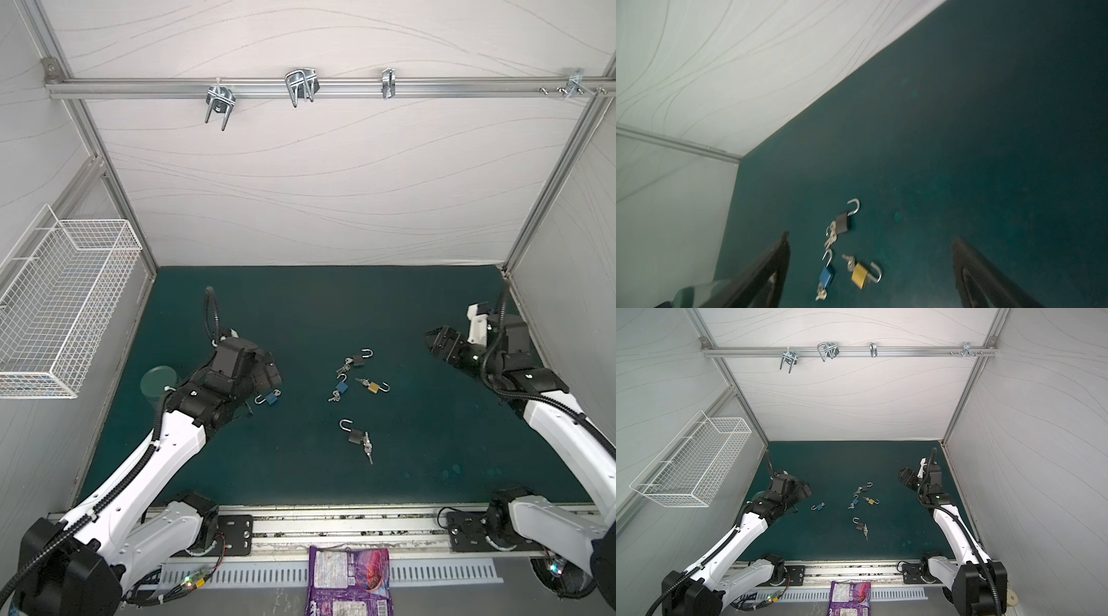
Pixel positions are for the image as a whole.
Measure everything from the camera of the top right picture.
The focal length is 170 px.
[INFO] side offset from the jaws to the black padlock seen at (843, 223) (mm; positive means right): -50
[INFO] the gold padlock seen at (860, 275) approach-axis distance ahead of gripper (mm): 103
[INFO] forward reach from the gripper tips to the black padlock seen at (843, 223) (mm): 175
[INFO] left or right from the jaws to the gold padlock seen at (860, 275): left
